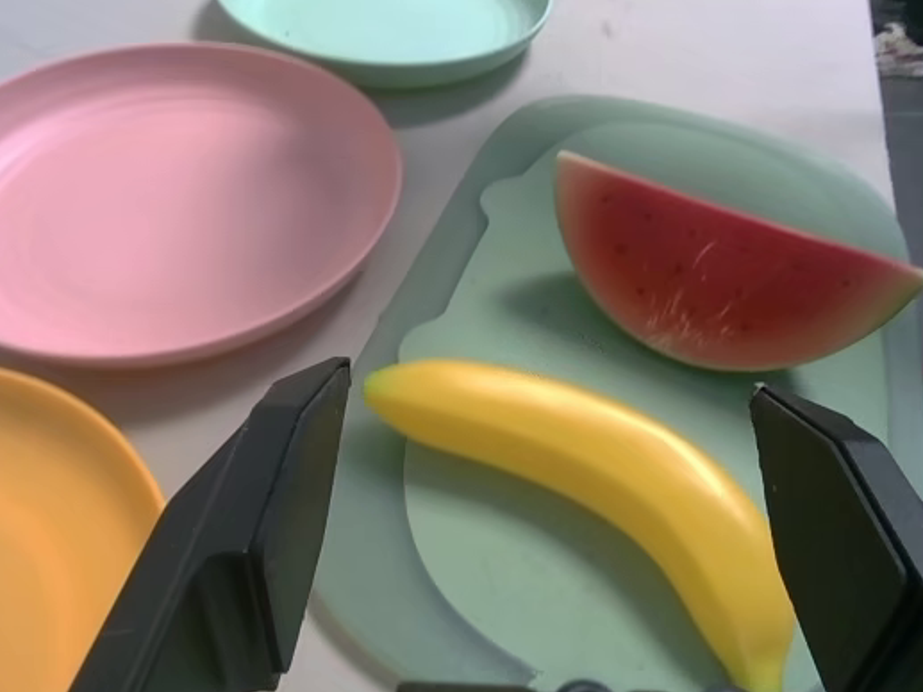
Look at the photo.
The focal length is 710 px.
Q1. Sorting the image centre and the watermelon by x ascending, which comes first, the object or the centre?
A1. The centre.

Q2. Suppose someone pokes the watermelon so it slides left in the picture; does it go toward the centre or away from the centre of the frame?
A2. Toward the centre.

